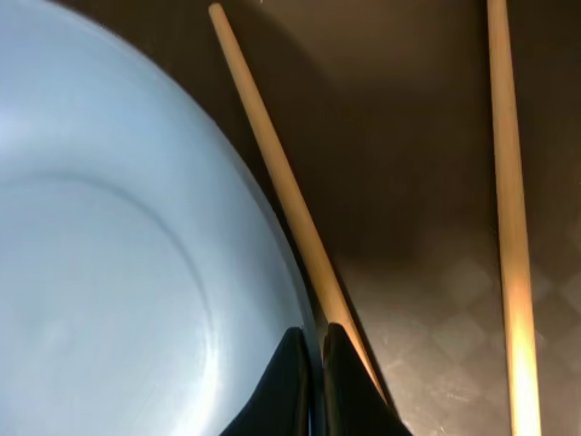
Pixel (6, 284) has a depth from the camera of 0.142 m.
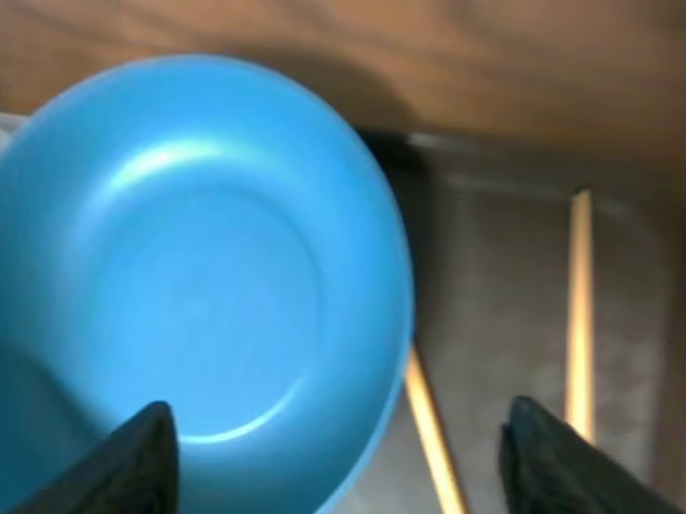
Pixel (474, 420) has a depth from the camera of 0.234 m.
